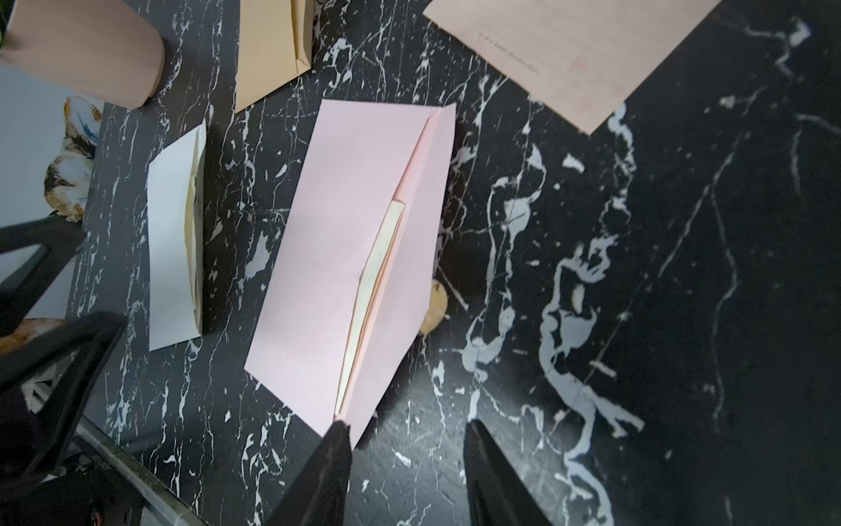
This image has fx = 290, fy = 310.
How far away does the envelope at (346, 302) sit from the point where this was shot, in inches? Maybe 8.2 inches.
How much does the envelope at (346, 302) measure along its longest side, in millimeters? My estimate is 221 millimeters.
